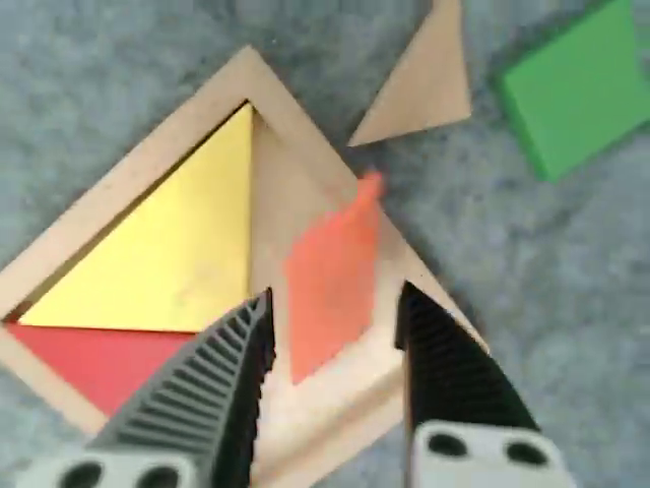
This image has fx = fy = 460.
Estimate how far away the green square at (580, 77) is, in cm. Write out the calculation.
Physical span ~ 3.4 cm
Edge pixels: (555, 36), (618, 139)
Span in pixels = sqrt((618 - 555)**2 + (139 - 36)**2) = 121 px
Depth = focal length * physical span / span in pixels = 460 * 3.4 / 121 = 12.9 cm
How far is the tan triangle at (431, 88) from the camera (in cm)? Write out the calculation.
Physical span ~ 2.5 cm
Edge pixels: (395, 67), (471, 112)
Span in pixels = sqrt((471 - 395)**2 + (112 - 67)**2) = 88 px
Depth = focal length * physical span / span in pixels = 460 * 2.5 / 88 = 13.1 cm
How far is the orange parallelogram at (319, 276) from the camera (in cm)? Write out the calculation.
Physical span ~ 2.8 cm
Edge pixels: (286, 274), (375, 281)
Span in pixels = sqrt((375 - 286)**2 + (281 - 274)**2) = 89 px
Depth = focal length * physical span / span in pixels = 460 * 2.8 / 89 = 14.5 cm
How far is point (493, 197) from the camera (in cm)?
14.0
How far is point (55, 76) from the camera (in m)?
0.12
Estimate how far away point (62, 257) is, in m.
0.13
